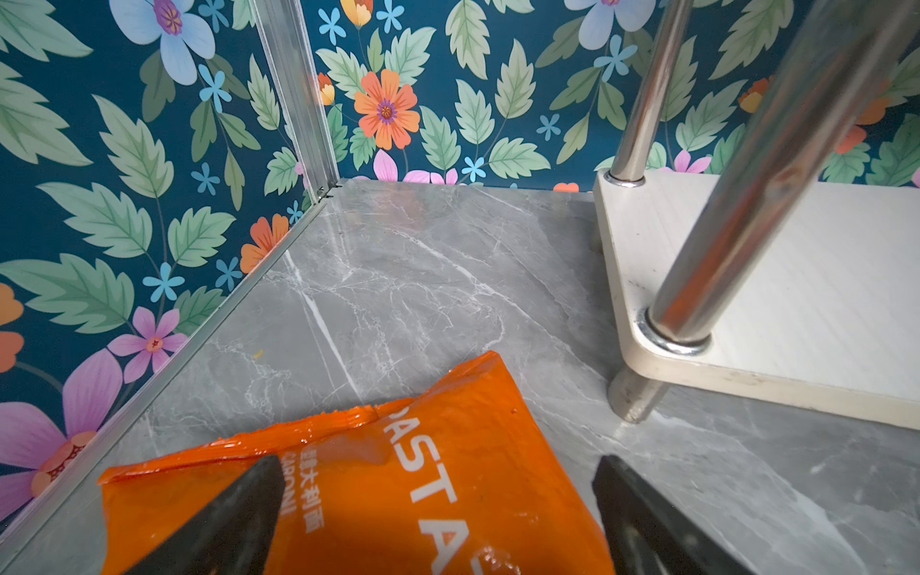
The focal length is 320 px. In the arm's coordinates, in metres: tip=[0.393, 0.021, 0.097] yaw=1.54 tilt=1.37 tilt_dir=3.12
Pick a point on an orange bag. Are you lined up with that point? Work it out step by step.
Orange bag: at (378, 487)
Where the gripper would land, going straight down: (441, 515)
Gap right in the image ≈ -0.022 m
Gap up in the image ≈ 0.008 m
Image right, in the arm's axes = (cos(yaw), sin(yaw)) = (cos(1.54), sin(1.54)) = (0.031, 1.000)
Image up, in the arm's axes = (-sin(yaw), cos(yaw)) = (-1.000, 0.031)
Move = gap right * image right + gap up * image up = -0.022 * (0.031, 1.000) + 0.008 * (-1.000, 0.031) = (-0.009, -0.022) m
Goal = tip + move = (0.393, 0.021) + (-0.009, -0.022) = (0.384, -0.001) m
Distance to move = sqrt((-0.009)^2 + (-0.022)^2) = 0.024 m
Lined up (within 0.02 m)? 0.024 >= 0.02, so no
